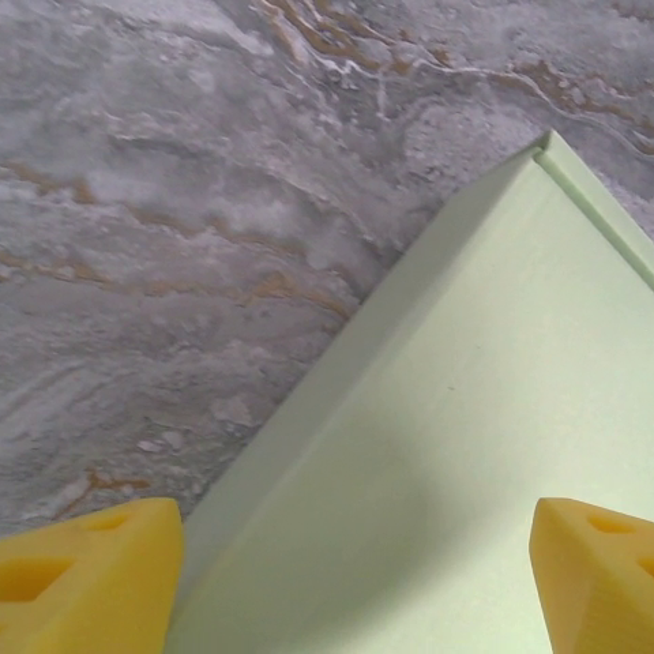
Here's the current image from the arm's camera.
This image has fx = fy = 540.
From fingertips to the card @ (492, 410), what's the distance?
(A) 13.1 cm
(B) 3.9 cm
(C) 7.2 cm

(B)

